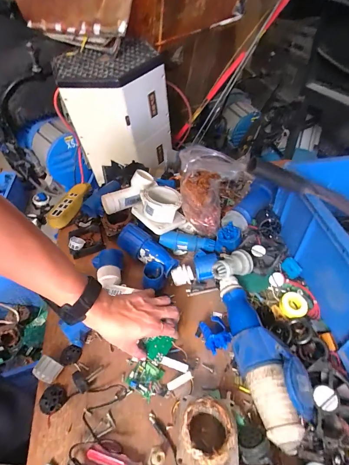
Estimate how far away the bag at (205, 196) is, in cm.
57.2
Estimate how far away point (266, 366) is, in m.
0.380
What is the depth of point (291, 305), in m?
0.475
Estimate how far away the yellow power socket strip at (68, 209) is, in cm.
74.4
